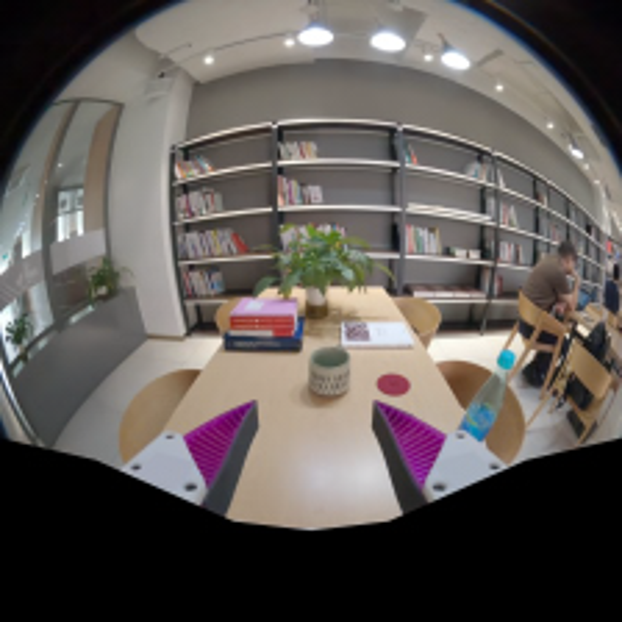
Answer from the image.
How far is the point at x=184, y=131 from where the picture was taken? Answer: The camera is 182.0 centimetres from the point at x=184, y=131.
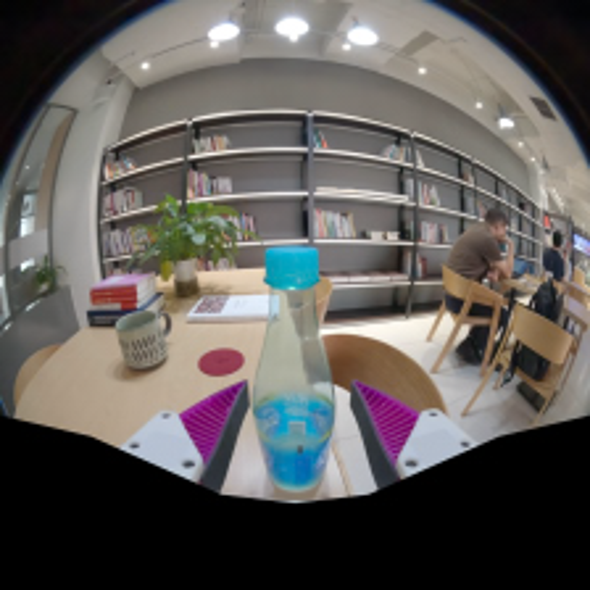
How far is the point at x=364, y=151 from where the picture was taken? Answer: The camera is 199.3 centimetres from the point at x=364, y=151.
